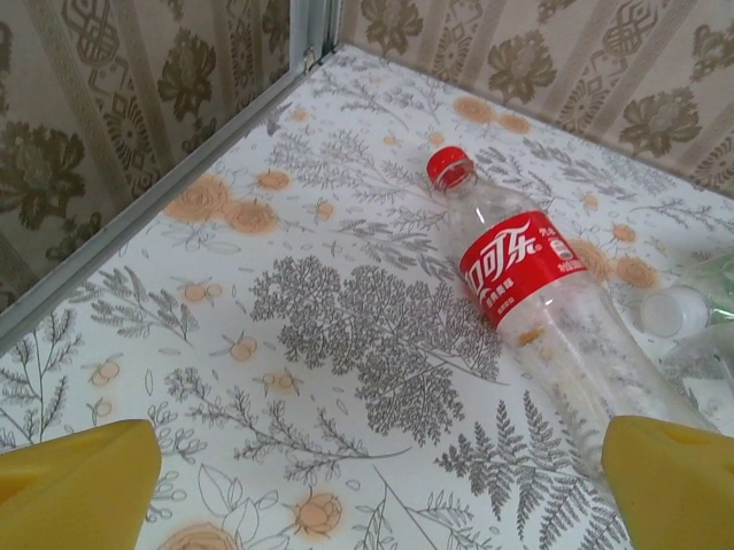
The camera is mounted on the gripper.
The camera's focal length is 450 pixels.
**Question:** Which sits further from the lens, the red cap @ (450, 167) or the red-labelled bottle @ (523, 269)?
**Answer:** red cap

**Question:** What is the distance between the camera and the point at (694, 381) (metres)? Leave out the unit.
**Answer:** 0.252

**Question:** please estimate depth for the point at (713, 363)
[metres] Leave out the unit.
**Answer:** 0.238

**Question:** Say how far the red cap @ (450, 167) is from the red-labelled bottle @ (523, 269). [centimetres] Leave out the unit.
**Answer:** 9.6

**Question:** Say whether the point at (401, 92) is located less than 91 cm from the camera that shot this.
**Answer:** yes

